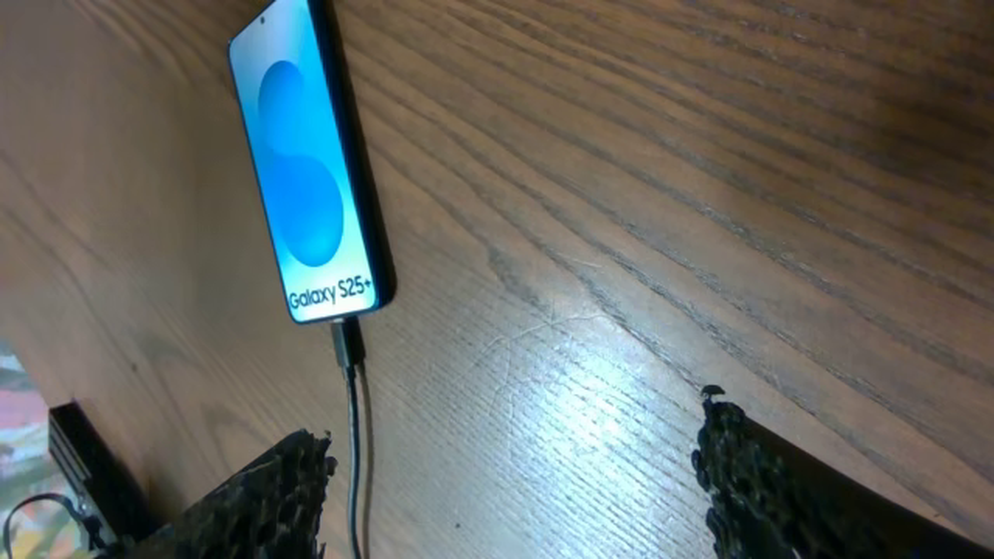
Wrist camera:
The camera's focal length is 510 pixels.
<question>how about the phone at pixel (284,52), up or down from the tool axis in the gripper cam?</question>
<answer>up</answer>
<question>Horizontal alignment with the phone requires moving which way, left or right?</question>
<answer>left</answer>
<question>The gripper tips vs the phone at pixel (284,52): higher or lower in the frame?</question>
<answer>lower</answer>
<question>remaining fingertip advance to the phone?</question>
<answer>190 mm</answer>
